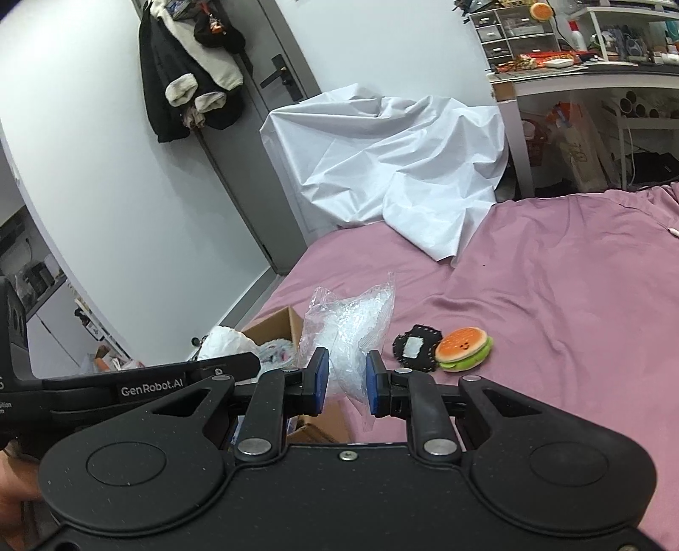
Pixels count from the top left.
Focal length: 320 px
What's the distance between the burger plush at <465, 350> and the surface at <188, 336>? Looks like 1404 millimeters.
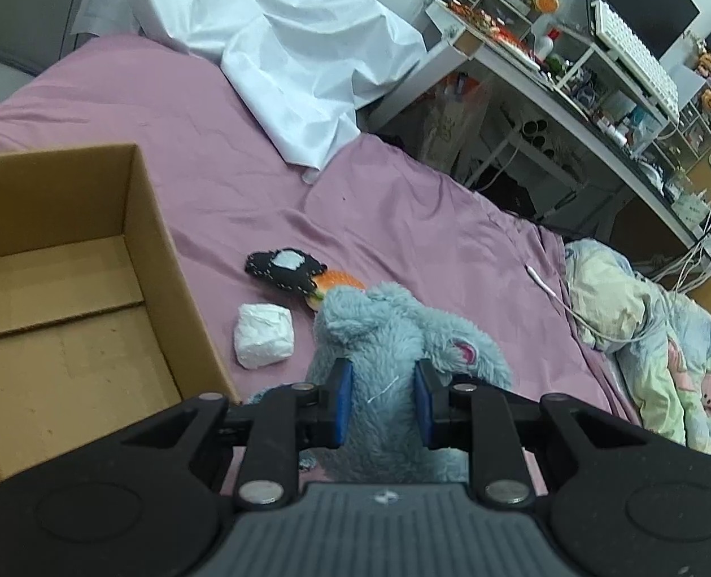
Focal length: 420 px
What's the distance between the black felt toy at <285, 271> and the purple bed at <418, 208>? Looks like 268 millimeters.
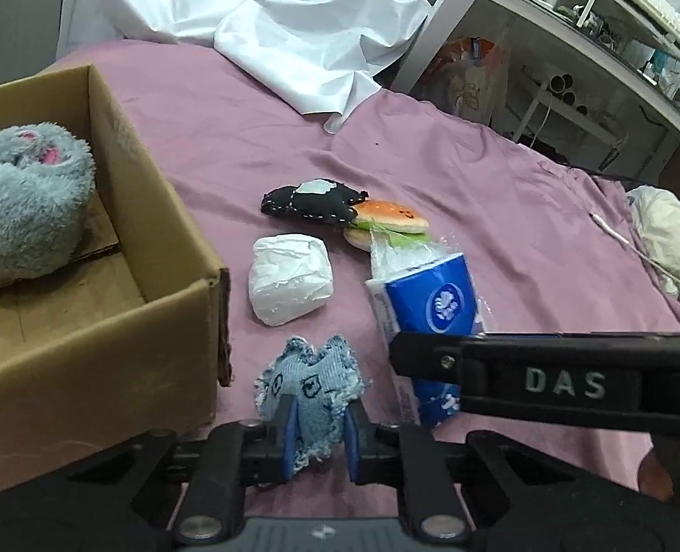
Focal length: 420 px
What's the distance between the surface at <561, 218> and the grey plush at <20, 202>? Looks like 508 millimeters.
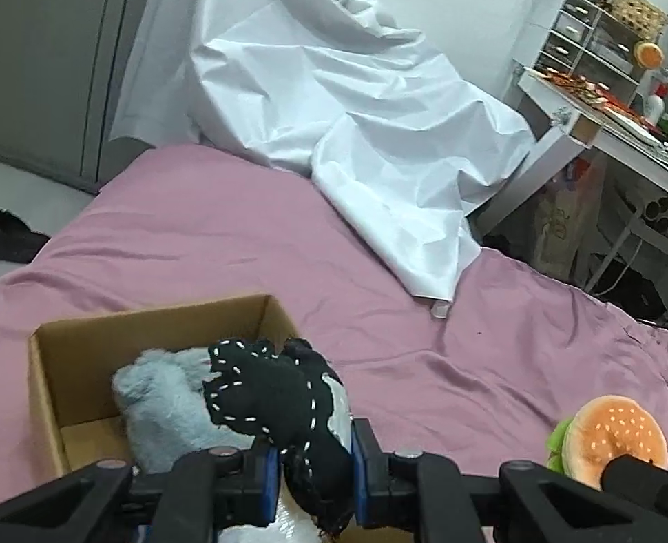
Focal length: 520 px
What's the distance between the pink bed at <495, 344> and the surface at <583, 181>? Looks like 592 millimeters.
